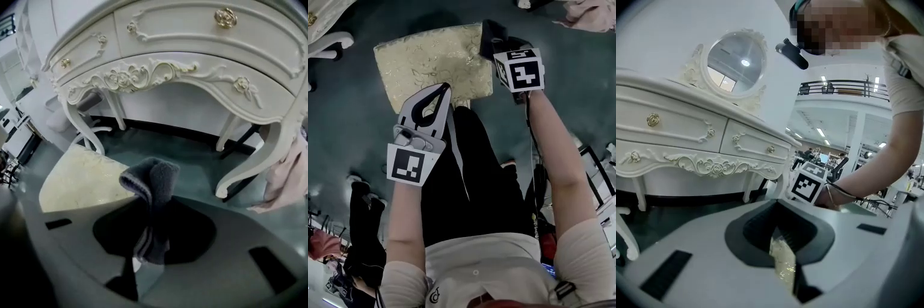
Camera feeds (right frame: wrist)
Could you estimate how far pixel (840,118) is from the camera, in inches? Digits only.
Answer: 104.5
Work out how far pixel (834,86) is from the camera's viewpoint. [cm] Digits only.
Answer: 231.8
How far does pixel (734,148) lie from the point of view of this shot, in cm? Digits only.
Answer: 31.3
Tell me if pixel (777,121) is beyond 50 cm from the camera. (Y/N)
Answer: Y
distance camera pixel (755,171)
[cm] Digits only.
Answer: 39.8
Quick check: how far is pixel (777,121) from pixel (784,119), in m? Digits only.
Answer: 0.124
